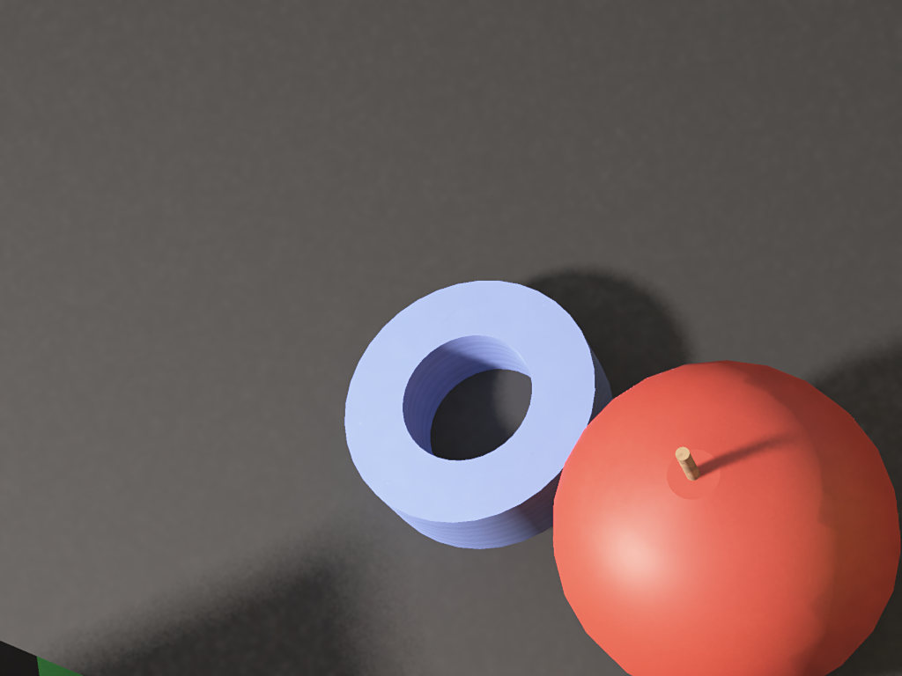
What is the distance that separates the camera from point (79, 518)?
1.213 feet

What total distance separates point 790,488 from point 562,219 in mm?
131

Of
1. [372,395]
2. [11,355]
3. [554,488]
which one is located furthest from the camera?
[11,355]

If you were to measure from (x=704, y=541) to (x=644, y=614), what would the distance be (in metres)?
0.018

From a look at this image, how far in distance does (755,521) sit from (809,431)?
2.1 centimetres

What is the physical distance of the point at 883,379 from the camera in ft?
1.024

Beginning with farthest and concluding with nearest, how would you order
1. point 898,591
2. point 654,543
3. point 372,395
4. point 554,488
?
point 372,395 > point 554,488 > point 898,591 > point 654,543

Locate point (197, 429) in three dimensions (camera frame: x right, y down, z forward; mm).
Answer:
(-67, 24, 370)

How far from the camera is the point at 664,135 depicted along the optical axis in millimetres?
361

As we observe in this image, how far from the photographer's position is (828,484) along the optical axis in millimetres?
249

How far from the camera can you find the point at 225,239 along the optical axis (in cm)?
39.6

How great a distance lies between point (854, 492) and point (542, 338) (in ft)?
0.308

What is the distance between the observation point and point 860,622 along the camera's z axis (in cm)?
25.4

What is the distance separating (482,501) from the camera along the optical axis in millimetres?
311

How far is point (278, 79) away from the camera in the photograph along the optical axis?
417 mm

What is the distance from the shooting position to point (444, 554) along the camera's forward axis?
32.9cm

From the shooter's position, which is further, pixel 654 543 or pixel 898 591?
pixel 898 591

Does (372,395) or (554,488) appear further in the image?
(372,395)

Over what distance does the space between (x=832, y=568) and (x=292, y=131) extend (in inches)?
8.69

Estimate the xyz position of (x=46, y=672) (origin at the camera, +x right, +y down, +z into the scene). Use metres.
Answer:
(-0.094, 0.078, 0.322)

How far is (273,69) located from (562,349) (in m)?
0.152

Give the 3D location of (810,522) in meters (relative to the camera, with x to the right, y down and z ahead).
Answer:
(0.064, 0.033, 0.245)

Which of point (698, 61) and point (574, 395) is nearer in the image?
point (574, 395)
